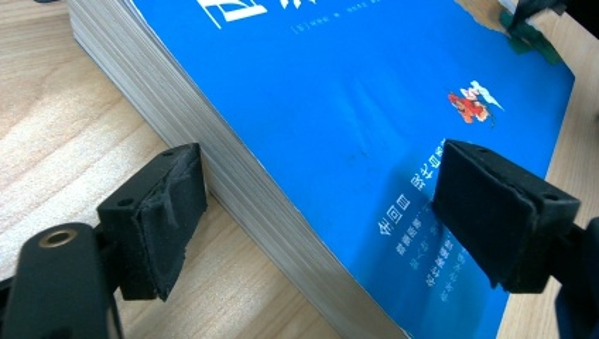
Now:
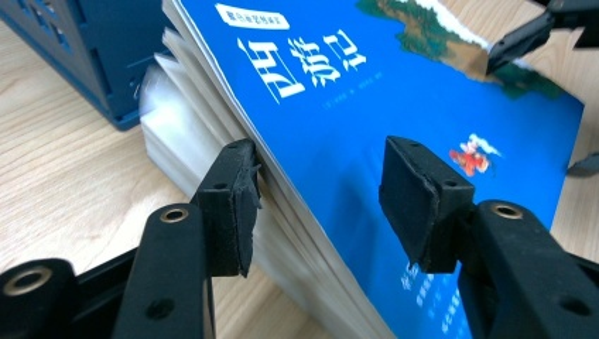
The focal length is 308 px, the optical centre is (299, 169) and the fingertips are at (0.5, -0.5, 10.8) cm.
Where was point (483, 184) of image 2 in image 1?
[483, 133]
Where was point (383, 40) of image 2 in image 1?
out of view
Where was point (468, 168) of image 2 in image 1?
[466, 114]
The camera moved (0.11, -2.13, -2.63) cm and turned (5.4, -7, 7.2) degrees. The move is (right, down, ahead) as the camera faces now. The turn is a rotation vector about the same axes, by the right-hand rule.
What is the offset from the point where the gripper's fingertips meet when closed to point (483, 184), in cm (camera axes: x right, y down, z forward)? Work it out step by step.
Same point in image 1: (483, 133)
Lens distortion: small
Corrected for the turn = (483, 133) rotated by (-5.4, 7, -7.2) degrees = (531, 133)
Shift in y = 133 − 184 = -51 px
Pixels from centre = 133 − 169 = -36 px
Depth = (focal length × move down − pixels from centre × move ahead) ÷ shift = (308 × (-2.13) − (-36) × (-2.63)) ÷ (-51) = (-656.04 − 94.68) ÷ (-51) = -750.72 ÷ (-51) = 14.7 cm
Right of the camera = (x − centre x) × depth ÷ focal length = (483 − 299) × 14.7 ÷ 308 = 8.8 cm
Down from the camera = (y − centre y) × depth ÷ focal length = (184 − 169) × 14.7 ÷ 308 = 0.7 cm
From the fingertips = (right, down, depth) − fingertips = (8.8, 0.7, 14.7) − (0.5, -0.5, 10.8) = (8.3, 1.2, 3.9) cm
Would closing now pinch that exact spot? no
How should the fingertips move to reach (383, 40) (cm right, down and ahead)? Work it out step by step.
Same point in image 1: out of view, so can't triangulate
Depth by eye ≈ 19.1 cm
Right of the camera = (x − centre x) × depth ÷ focal length = (383 − 299) × 19.1 ÷ 308 = 5.2 cm
Down from the camera = (y − centre y) × depth ÷ focal length = (40 − 169) × 19.1 ÷ 308 = -8.0 cm
From the fingertips = (right, down, depth) − fingertips = (5.2, -8.0, 19.1) − (0.5, -0.5, 10.8) = (4.7, -7.5, 8.3) cm
Would closing now pinch that exact spot? no
